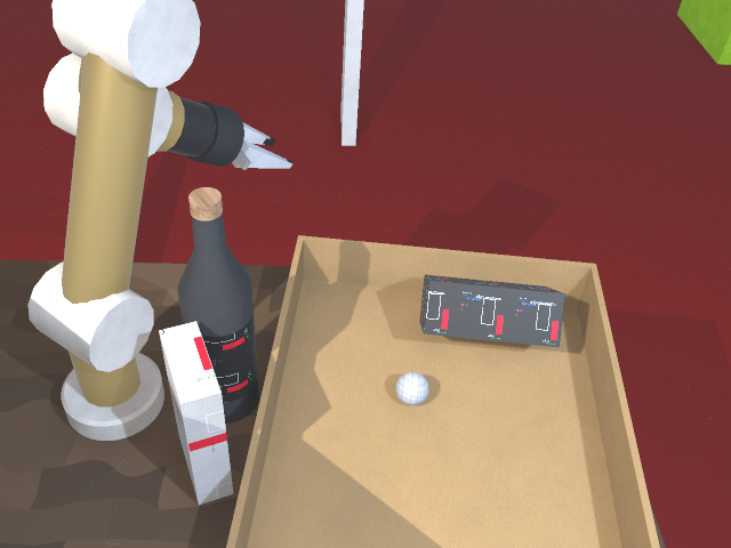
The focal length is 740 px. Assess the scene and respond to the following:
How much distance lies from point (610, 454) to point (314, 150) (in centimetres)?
187.8

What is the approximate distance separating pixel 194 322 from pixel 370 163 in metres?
1.831

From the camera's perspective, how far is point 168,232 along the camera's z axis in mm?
2183

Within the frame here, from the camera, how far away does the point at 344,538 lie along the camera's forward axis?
761 millimetres

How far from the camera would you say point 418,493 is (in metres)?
0.804

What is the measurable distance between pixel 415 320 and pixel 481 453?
217 millimetres

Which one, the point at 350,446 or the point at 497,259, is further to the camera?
the point at 497,259

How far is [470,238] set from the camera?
7.364ft

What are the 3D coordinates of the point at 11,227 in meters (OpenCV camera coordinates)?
(-1.046, -0.137, 2.157)

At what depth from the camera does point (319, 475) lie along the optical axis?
813 mm

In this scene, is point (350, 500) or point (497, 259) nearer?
point (350, 500)

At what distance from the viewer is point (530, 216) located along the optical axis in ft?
7.680

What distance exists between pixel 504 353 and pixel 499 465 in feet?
0.559

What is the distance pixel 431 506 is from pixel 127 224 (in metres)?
0.431

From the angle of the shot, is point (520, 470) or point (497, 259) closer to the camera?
point (520, 470)

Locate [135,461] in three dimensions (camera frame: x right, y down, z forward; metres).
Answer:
(-0.256, 0.209, 0.814)

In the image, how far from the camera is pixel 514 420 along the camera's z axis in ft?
2.900

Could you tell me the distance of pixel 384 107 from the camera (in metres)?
2.783

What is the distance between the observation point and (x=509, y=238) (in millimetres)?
2255

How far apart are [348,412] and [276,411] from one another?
0.280 feet

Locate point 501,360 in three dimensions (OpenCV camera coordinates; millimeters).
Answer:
(175, 111, 953)
